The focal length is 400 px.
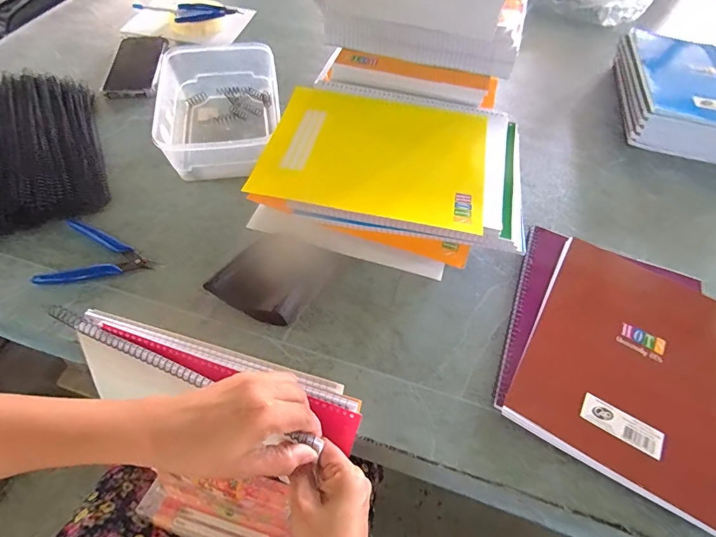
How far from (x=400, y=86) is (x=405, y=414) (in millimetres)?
406

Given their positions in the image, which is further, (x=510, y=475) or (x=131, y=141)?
(x=131, y=141)

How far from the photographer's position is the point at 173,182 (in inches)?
21.32

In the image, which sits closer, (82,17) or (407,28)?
(407,28)

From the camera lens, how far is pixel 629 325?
43.7cm

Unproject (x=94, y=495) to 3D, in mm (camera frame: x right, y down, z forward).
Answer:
(-310, 267, 475)

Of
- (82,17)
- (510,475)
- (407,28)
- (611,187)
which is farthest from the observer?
(82,17)

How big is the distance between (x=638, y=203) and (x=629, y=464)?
0.36 meters

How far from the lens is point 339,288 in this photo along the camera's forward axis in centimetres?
45.2

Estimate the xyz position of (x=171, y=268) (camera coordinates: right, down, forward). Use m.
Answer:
(-0.218, 0.000, 0.472)

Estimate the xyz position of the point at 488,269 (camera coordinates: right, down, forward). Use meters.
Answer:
(0.157, 0.001, 0.486)

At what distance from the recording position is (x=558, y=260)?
488 mm

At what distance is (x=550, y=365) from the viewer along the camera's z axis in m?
0.41

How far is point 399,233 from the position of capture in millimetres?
431

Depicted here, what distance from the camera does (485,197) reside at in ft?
1.42

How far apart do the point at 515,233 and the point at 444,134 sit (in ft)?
0.51

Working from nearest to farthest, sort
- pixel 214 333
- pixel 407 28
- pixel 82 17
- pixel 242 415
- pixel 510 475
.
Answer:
pixel 242 415 → pixel 510 475 → pixel 214 333 → pixel 407 28 → pixel 82 17

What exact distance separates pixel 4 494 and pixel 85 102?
3.857 feet

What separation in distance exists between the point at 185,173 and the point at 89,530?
431 millimetres

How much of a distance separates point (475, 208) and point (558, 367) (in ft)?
0.60

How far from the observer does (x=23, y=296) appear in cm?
44.4

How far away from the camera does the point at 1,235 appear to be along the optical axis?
1.564 feet

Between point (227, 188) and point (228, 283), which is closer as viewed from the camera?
point (228, 283)
